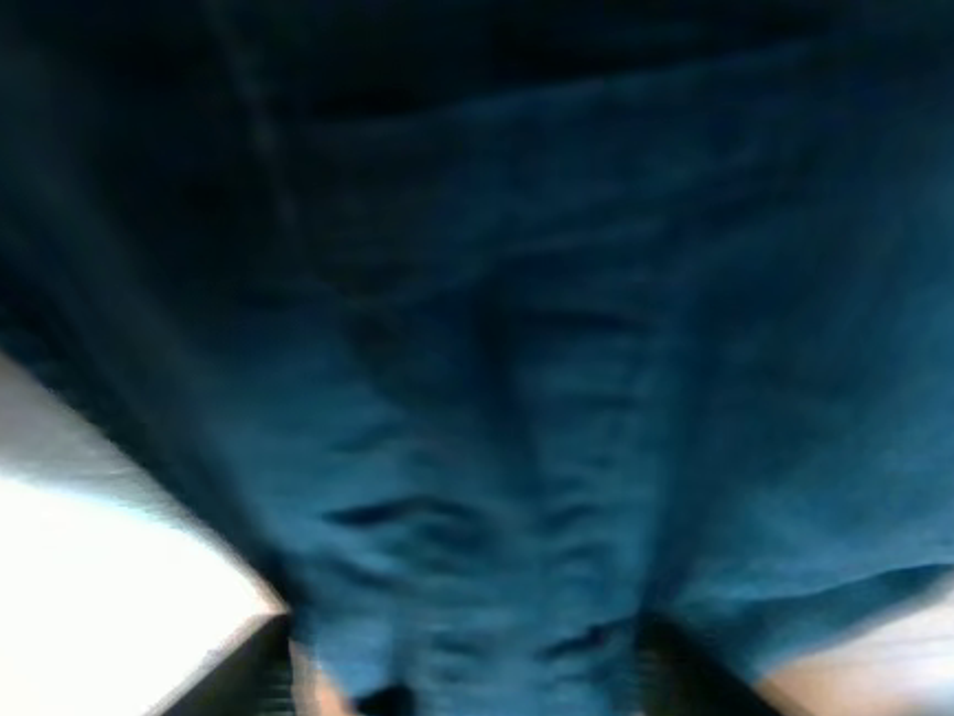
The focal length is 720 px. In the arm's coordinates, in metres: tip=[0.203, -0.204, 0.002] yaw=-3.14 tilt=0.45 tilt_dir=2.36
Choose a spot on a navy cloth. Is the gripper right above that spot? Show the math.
Navy cloth: at (606, 316)
Going straight down, the gripper lands at: (440, 592)
Error right in the image ≈ 0.022 m
Error up in the image ≈ 0.041 m
Image right, in the arm's axes = (cos(yaw), sin(yaw)) = (cos(-3.14), sin(-3.14)) = (-1.000, -0.002)
Image up, in the arm's axes = (-sin(yaw), cos(yaw)) = (0.002, -1.000)
Move = error right × image right + error up × image up = 0.022 × (-1.000, -0.002) + 0.041 × (0.002, -1.000) = (-0.022, -0.041) m
New position = tip + move = (0.203, -0.204) + (-0.022, -0.041) = (0.181, -0.245) m
Distance to move = √((-0.022)² + (-0.041)²) = 0.047 m
Lined up (within 0.02 m)? 0.047 ≥ 0.02, so no
